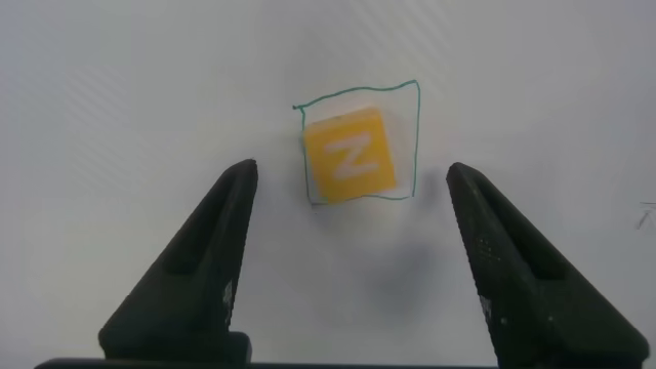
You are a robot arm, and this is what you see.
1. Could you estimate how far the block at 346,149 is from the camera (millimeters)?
125
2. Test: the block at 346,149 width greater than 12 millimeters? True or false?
True
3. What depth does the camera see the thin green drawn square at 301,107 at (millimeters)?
133
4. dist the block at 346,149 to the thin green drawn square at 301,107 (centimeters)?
2.6
